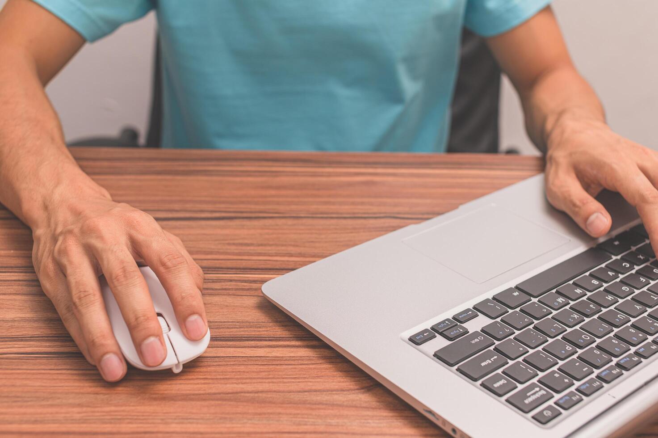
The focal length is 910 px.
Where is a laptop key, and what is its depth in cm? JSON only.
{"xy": [563, 272], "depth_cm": 76.6}
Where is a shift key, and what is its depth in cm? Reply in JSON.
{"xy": [463, 348], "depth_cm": 66.8}
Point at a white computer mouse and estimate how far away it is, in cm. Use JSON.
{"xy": [167, 323], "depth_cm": 68.6}
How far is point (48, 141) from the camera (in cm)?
90.4
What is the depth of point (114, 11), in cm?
114.7
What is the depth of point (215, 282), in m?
0.791
